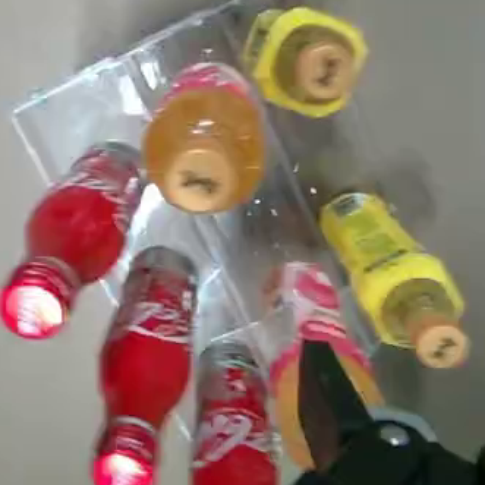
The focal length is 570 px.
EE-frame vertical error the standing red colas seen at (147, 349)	Down: 6 cm
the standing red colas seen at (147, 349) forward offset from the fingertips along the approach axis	13 cm
